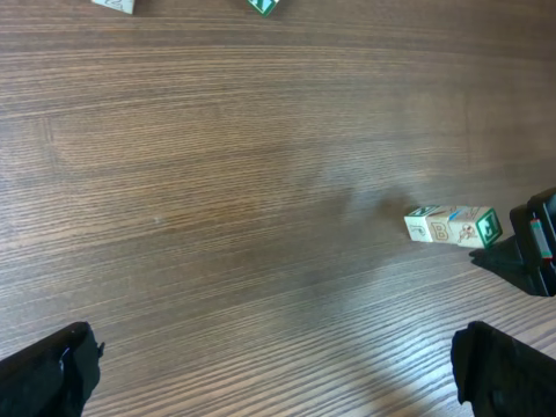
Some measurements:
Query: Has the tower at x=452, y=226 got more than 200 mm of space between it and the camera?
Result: Yes.
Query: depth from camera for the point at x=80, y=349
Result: 88 mm.
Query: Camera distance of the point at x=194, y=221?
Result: 325 mm.
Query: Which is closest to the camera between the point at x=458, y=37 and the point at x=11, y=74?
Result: The point at x=11, y=74.
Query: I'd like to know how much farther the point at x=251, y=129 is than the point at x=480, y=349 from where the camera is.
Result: 261 mm.
